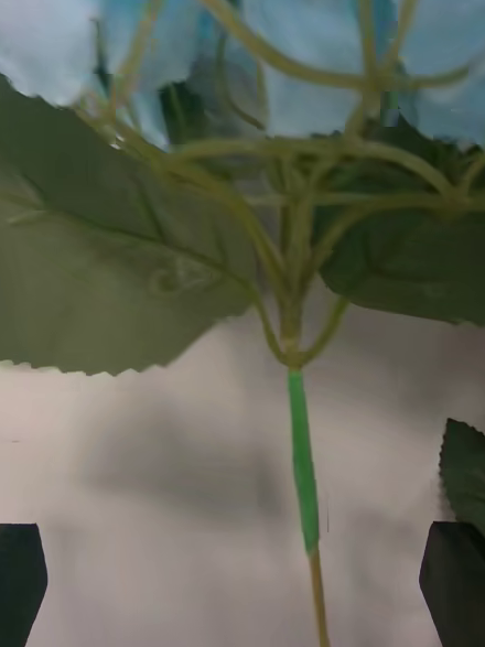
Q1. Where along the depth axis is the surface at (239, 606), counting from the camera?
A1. about 137 mm

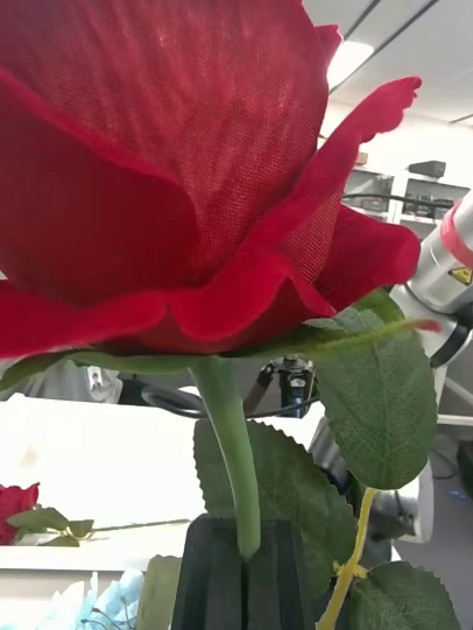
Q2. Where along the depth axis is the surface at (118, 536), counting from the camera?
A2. about 640 mm

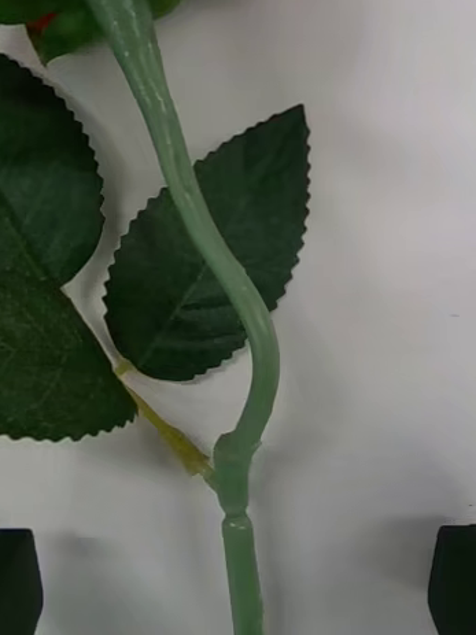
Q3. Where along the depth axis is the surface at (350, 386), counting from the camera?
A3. about 105 mm

